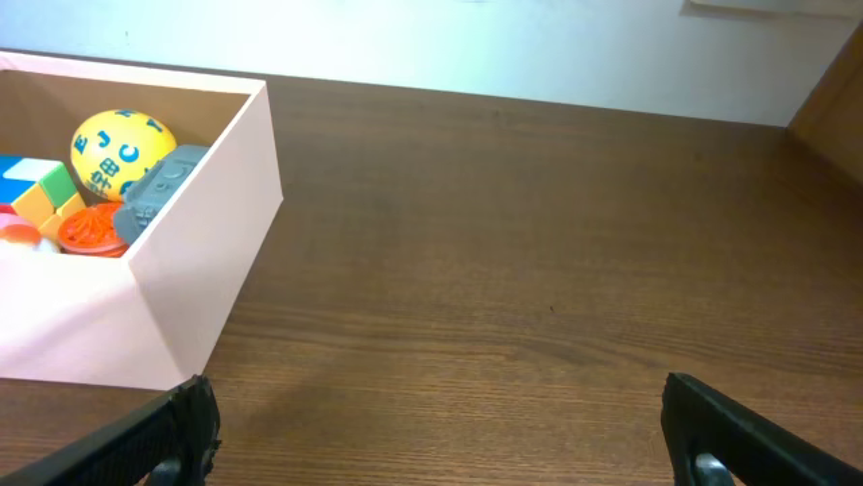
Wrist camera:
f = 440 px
the orange disc at (88,236) horizontal offset from tool tip: Left 8.8 inches.
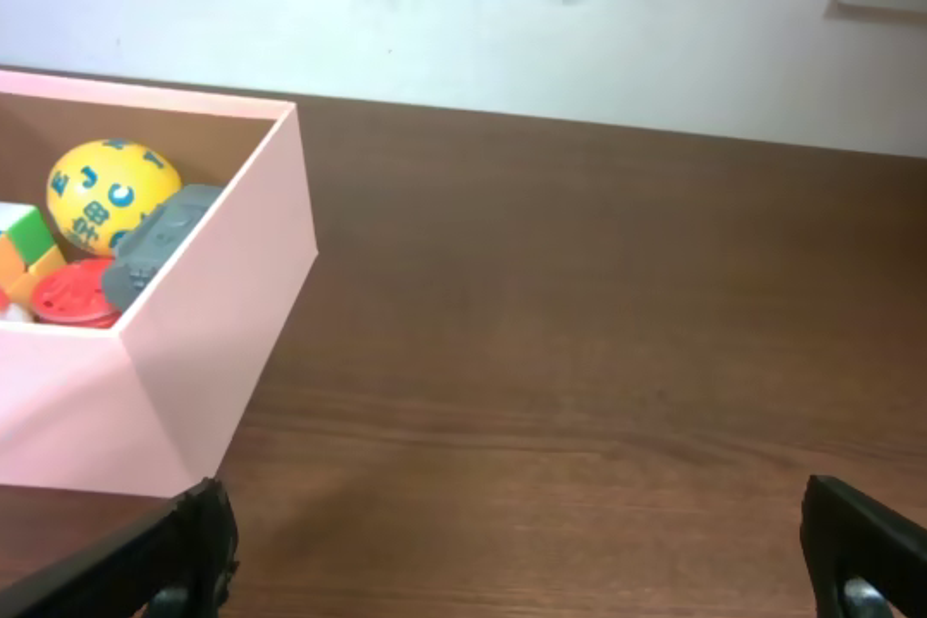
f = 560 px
the colourful puzzle cube at (9,250) horizontal offset from tool tip: Left 10.0 inches.
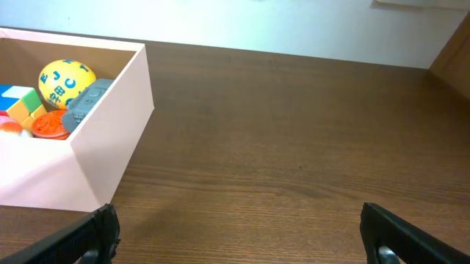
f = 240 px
the colourful puzzle cube at (22,106) horizontal offset from tool tip: Left 10.0 inches.
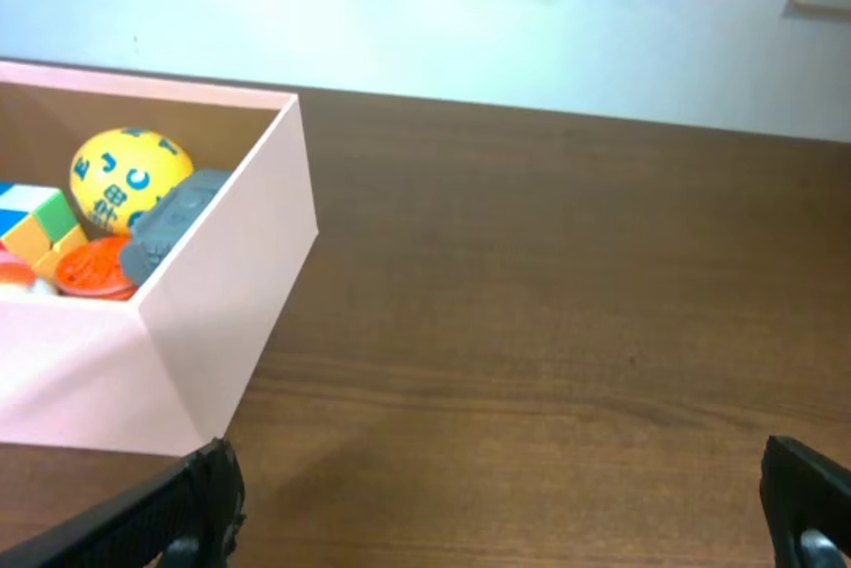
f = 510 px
the orange disc at (87,275) horizontal offset from tool tip: Left 8.9 inches.
